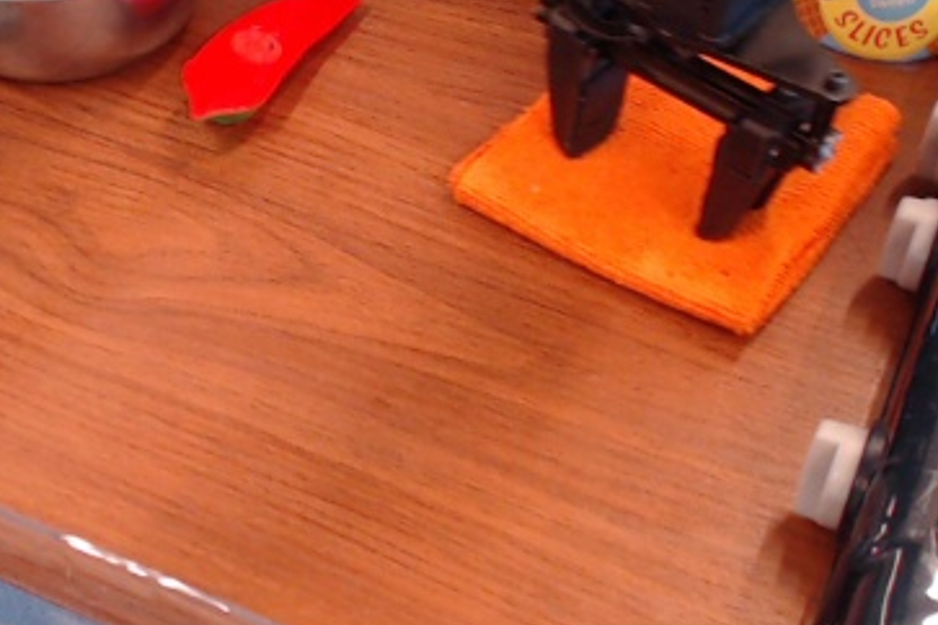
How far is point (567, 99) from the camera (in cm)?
49.5
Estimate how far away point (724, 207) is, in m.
0.470
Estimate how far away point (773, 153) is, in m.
0.447
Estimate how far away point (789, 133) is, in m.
0.447
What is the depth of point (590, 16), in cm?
47.7
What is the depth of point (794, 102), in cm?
44.5
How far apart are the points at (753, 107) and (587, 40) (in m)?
0.055
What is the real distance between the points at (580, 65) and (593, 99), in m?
0.025
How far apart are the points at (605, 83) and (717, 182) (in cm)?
5.9
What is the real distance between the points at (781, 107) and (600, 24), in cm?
6.4
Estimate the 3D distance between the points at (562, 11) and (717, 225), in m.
0.080
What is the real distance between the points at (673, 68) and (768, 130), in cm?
3.9
